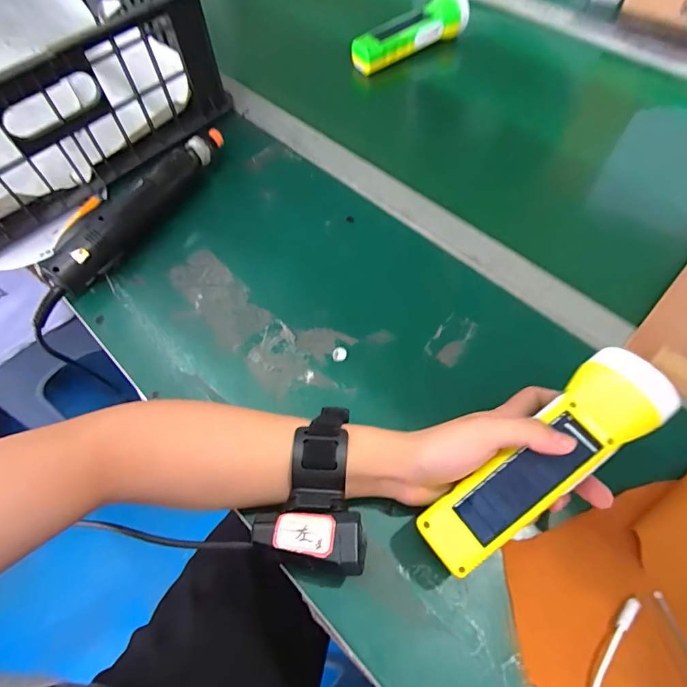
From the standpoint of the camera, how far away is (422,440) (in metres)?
0.28

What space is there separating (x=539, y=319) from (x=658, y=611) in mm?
226

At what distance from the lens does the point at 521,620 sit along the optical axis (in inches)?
10.84

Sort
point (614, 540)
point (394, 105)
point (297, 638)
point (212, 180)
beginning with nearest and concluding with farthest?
1. point (614, 540)
2. point (297, 638)
3. point (212, 180)
4. point (394, 105)

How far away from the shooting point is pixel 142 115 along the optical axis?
0.49m

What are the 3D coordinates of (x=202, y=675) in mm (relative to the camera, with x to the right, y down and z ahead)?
(-127, 299, 387)

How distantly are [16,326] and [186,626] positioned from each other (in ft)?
1.70

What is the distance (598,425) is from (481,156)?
3.287ft

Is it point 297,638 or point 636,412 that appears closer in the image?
point 636,412

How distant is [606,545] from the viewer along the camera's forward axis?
290mm

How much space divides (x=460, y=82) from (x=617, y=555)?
0.96 meters

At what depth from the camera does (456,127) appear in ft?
3.41

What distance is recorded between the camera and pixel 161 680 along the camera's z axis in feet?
1.24

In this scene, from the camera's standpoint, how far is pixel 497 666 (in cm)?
26.5

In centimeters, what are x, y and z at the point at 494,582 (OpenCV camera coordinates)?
(10.1, 15.9, 28.6)

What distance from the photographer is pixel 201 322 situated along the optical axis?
1.311ft

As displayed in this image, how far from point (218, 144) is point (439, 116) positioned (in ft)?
2.31

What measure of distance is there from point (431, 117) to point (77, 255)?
2.975ft

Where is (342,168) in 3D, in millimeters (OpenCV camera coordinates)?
(-1, -205, 500)

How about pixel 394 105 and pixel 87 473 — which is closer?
pixel 87 473

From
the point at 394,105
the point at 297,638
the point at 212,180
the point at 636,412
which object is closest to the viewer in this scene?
the point at 636,412

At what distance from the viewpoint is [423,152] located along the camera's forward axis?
3.685 ft

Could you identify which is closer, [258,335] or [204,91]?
[258,335]
